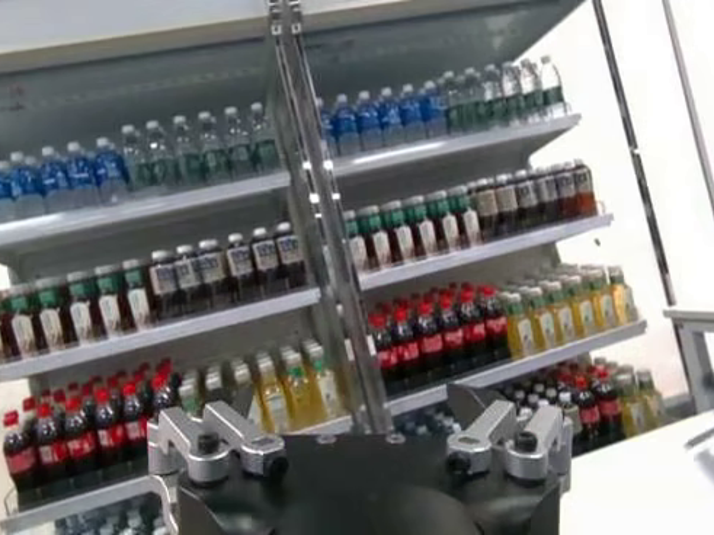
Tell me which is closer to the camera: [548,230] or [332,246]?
[332,246]

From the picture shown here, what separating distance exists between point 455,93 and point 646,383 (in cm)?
107.5

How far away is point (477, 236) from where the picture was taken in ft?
4.837

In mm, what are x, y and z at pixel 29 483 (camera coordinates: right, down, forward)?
(-801, 528, 1100)

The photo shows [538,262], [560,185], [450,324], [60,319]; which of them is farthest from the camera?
[538,262]

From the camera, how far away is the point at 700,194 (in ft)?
7.728

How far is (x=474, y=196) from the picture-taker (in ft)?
4.894

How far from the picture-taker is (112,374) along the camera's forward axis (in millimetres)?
1417

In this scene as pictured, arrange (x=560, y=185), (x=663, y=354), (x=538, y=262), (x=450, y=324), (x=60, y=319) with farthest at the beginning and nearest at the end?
(x=663, y=354)
(x=538, y=262)
(x=560, y=185)
(x=450, y=324)
(x=60, y=319)

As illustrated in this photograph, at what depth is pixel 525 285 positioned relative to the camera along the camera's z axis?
1.613 metres

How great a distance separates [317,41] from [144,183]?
664 mm

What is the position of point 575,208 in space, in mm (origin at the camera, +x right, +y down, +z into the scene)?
(697, -188, 1592)

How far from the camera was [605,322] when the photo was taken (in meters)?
1.534

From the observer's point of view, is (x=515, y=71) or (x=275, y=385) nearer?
(x=275, y=385)

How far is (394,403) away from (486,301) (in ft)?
1.356

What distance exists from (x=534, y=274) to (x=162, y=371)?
4.157 feet

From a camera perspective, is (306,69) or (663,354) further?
(663,354)

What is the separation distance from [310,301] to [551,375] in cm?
86.4

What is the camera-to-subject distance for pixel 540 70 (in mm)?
1596

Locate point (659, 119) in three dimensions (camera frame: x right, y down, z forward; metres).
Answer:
(1.389, -0.679, 2.313)

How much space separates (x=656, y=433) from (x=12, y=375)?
4.345 ft

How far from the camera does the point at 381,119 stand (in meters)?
1.460

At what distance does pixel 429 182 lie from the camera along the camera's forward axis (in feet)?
5.715
